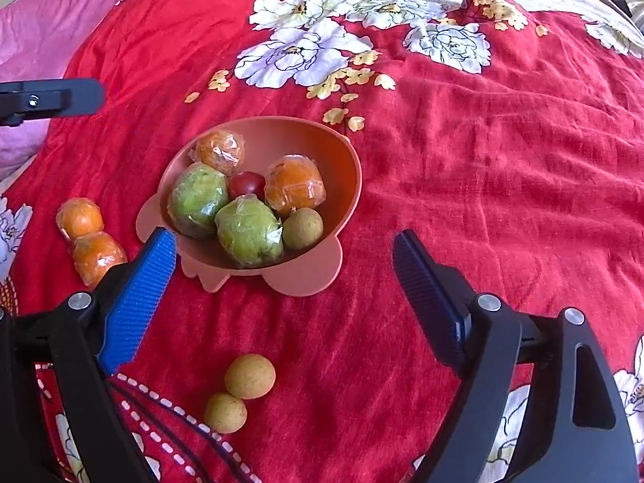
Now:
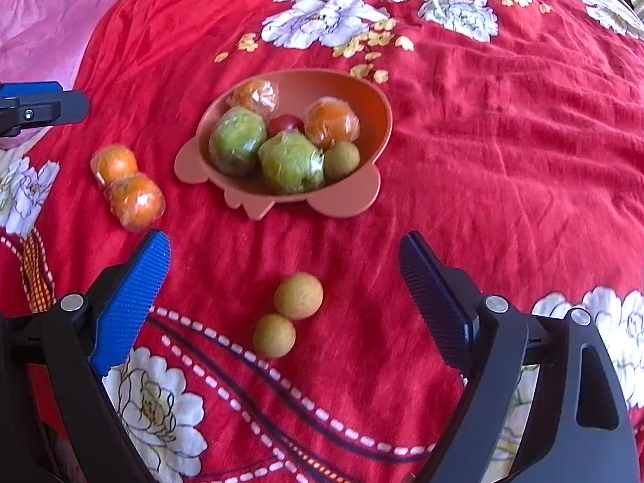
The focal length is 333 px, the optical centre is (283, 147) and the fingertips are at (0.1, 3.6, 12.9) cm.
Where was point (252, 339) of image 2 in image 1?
[204, 415]
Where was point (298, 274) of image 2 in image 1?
[250, 355]
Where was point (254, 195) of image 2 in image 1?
[209, 266]
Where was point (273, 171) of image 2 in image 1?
[226, 244]
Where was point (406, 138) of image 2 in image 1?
[378, 201]
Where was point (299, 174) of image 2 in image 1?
[253, 248]
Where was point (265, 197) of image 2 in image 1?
[220, 270]
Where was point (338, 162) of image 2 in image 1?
[298, 234]
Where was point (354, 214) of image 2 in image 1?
[312, 293]
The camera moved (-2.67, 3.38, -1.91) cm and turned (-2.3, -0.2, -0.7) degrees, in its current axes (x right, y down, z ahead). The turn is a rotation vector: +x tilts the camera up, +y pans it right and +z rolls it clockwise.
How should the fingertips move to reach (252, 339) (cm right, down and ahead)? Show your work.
Match in image 1: (204, 415)
Lens distortion: too large to triangulate
Depth by eye ≈ 16.0 cm
Right of the camera ≈ -1.7 cm
Down from the camera ≈ 10.5 cm
Offset = (right, down, depth) - fingertips = (-1.7, 10.5, 16.0) - (0.1, 3.6, 12.9) = (-1.8, 6.9, 3.1) cm
Between the fingers? no
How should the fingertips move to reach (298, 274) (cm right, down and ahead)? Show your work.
Match in image 1: (250, 355)
Lens distortion: too large to triangulate
Depth by eye ≈ 17.1 cm
Right of the camera ≈ 0.8 cm
Down from the camera ≈ 6.8 cm
Offset = (right, down, depth) - fingertips = (0.8, 6.8, 17.1) - (0.1, 3.6, 12.9) = (0.7, 3.2, 4.2) cm
Between the fingers? no
